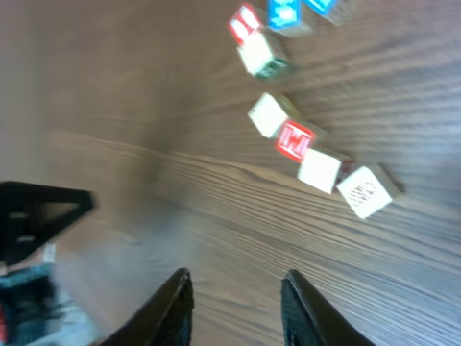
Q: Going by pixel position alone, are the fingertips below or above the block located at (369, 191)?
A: Below
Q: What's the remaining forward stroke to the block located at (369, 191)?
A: 133 mm
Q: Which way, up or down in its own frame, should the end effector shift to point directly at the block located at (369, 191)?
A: Down
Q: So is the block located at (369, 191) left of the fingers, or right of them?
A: Right
